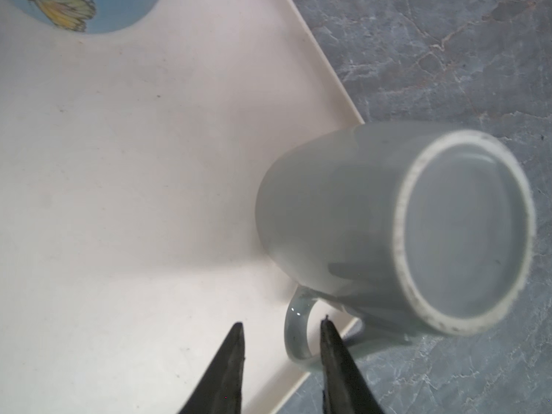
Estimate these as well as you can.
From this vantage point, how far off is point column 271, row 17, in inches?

roughly 6.0 inches

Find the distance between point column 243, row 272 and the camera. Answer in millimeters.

roughly 152 millimeters

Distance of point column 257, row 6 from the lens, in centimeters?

roughly 15.0 centimeters

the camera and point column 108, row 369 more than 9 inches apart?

no

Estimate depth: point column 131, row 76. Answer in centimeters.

roughly 13.2 centimeters

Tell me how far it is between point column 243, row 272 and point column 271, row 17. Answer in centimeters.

roughly 14.8 centimeters

